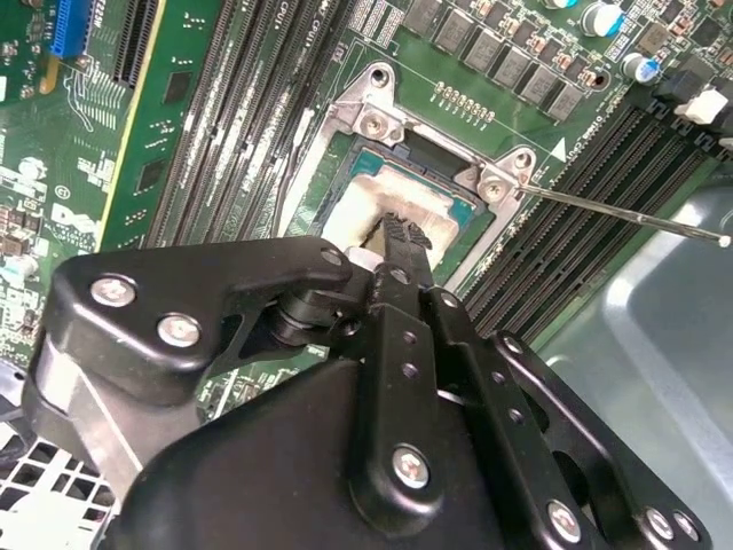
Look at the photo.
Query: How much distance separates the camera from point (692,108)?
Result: 13.0cm
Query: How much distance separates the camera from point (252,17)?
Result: 13.1cm
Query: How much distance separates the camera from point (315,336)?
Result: 11.0cm
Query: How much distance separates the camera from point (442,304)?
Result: 12.3cm
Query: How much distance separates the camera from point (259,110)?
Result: 14.5cm
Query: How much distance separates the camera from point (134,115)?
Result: 11.5cm
